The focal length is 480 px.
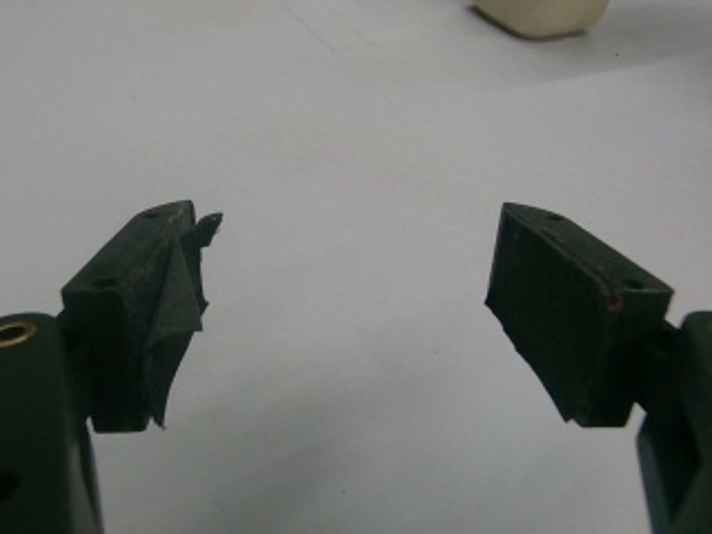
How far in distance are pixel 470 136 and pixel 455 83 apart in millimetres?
58

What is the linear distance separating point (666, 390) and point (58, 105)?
26.1 centimetres

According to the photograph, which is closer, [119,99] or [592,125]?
[119,99]

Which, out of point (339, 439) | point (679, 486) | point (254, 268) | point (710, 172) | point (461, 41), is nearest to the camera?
point (679, 486)

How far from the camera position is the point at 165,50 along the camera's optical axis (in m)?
0.276

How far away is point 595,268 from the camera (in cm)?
8.3

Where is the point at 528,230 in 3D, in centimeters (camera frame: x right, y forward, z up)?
(3.4, 9.8, 0.7)

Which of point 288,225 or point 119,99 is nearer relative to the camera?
point 288,225

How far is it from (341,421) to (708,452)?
0.096 meters

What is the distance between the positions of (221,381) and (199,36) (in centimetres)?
24.0

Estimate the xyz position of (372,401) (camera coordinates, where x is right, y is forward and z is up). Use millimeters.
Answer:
(5, 147, -41)

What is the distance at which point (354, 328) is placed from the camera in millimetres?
164

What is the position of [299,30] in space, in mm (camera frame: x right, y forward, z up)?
(-38, 317, 157)

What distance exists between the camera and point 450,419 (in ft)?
0.483

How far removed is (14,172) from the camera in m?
0.189

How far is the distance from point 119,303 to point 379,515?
3.57 inches

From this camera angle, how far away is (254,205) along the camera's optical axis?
0.647 ft

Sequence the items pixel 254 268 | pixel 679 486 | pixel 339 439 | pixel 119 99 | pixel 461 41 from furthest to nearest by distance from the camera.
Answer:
pixel 461 41 → pixel 119 99 → pixel 254 268 → pixel 339 439 → pixel 679 486

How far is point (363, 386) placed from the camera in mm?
150

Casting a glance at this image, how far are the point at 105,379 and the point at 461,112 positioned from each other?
0.243m

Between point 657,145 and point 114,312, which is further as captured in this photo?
point 657,145

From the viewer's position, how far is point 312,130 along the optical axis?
0.240 metres

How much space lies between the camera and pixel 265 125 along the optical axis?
0.237 metres
